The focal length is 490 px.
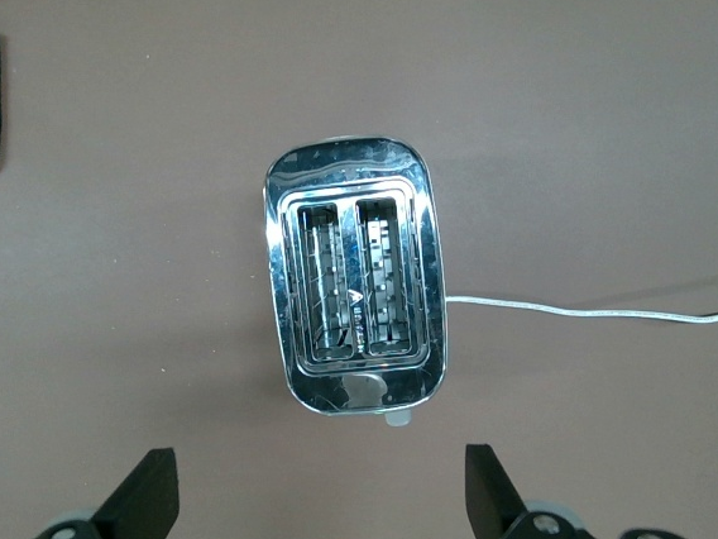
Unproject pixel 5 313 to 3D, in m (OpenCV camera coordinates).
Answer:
(-0.470, 0.058, 0.639)

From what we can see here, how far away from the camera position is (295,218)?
437 mm

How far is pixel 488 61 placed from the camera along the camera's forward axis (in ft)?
1.94

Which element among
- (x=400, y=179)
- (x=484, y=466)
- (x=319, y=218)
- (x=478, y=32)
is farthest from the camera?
(x=478, y=32)

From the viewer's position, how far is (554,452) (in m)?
0.61

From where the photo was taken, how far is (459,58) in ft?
1.95

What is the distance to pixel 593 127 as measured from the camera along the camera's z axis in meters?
0.59

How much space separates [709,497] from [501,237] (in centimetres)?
42.0

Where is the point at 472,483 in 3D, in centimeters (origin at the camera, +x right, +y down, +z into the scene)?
(3.5, 6.6, 14.8)

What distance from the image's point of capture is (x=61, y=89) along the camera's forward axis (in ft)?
2.04

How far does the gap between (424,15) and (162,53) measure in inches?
12.93

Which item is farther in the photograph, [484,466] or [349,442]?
[349,442]

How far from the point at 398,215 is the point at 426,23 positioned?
0.991 feet

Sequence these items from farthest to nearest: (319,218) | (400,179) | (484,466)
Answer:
1. (319,218)
2. (400,179)
3. (484,466)

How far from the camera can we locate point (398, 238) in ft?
1.42

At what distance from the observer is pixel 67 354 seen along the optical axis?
638mm

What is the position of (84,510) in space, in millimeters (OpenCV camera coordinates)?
(-374, 328, 651)

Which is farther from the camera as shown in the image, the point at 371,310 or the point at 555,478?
the point at 555,478

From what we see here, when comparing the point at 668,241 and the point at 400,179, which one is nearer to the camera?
the point at 400,179

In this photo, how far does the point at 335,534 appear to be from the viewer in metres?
0.64

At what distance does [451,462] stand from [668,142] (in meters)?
0.47

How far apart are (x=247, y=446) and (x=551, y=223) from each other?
48.0 centimetres

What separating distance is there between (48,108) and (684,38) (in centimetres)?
78.7
